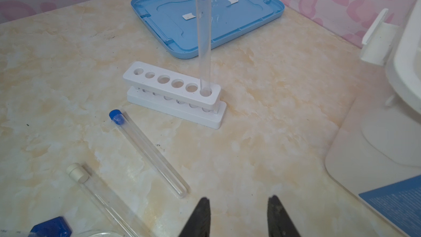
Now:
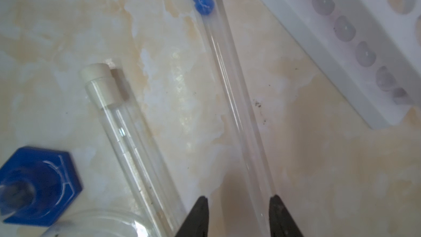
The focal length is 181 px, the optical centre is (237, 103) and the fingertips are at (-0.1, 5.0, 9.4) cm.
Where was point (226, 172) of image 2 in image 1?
[151, 181]
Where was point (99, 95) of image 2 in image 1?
[76, 175]
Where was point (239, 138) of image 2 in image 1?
[153, 163]
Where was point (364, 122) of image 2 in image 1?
[210, 127]
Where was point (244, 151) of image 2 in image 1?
[158, 168]
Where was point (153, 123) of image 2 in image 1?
[106, 179]
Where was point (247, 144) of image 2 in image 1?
[158, 164]
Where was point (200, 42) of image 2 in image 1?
[122, 135]
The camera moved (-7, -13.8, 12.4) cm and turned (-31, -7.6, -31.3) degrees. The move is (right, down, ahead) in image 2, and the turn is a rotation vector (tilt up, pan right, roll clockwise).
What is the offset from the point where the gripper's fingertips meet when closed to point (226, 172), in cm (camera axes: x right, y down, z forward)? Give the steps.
Same point in image 1: (151, 181)
Lens distortion: small
With the camera's turn undone = (151, 181) rotated by (31, 7.6, 31.3) degrees = (179, 36)
Disparity in y = 36 - 172 = -136 px
Pixels from centre = 36 - 103 = -67 px
Depth = (focal length * move down - pixels from centre * move ahead) / disparity = (181 * (-13.8) - (-67) * 12.4) / (-136) = (-2497.8 - (-830.8)) / (-136) = -1667 / (-136) = 12.3 cm
Right of the camera: about -0.8 cm
Down from the camera: about 4.4 cm
From the fingertips = (right, down, depth) - fingertips = (-0.8, 4.4, 12.3) - (-0.1, 5.0, 9.4) = (-0.7, -0.6, 2.9) cm
Between the fingers? no
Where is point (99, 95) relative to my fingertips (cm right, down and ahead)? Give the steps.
Same point in image 1: (76, 175)
Lens distortion: small, but non-square pixels can throw off triangulation
Depth by eye: about 10.0 cm
Right of the camera = (x - centre x) * depth / focal length = (99 - 237) * 10.0 / 181 = -7.6 cm
Down from the camera = (y - centre y) * depth / focal length = (95 - 103) * 10.0 / 181 = -0.4 cm
From the fingertips = (right, down, depth) - fingertips = (-7.6, -0.4, 10.0) - (-0.1, 5.0, 9.4) = (-7.5, -5.4, 0.6) cm
Between the fingers? no
